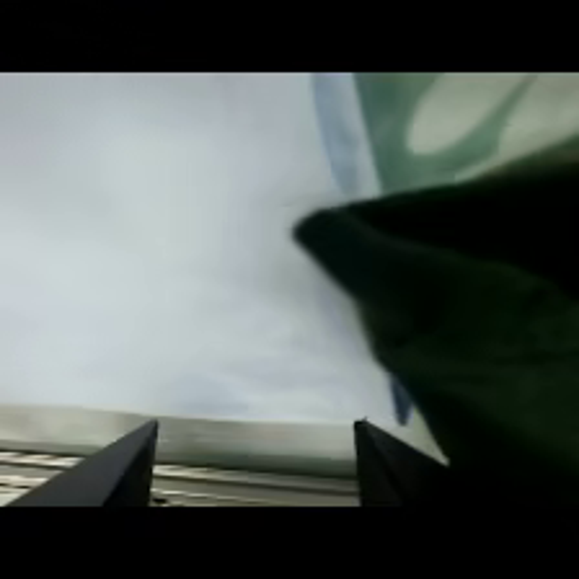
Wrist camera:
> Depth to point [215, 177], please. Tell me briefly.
Close to 177 mm.
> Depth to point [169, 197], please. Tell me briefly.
Close to 187 mm.
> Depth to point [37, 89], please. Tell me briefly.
Close to 166 mm.
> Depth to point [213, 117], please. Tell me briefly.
Close to 161 mm.
